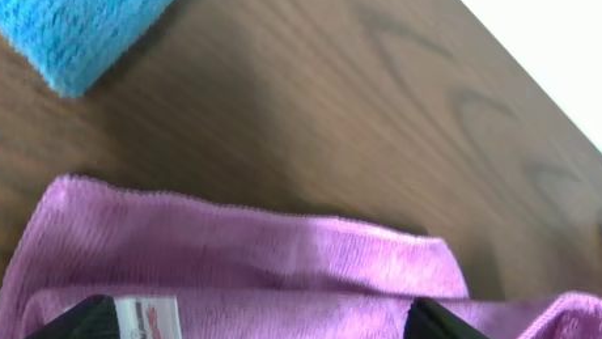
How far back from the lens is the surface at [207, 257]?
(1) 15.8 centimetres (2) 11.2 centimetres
1
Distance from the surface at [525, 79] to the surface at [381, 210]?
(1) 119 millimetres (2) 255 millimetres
2
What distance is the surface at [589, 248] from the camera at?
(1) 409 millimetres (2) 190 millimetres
1
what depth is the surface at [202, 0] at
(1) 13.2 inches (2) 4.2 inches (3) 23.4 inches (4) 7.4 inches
4
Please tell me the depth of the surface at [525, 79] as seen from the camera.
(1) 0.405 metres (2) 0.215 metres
1
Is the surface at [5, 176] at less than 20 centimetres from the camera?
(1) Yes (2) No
1
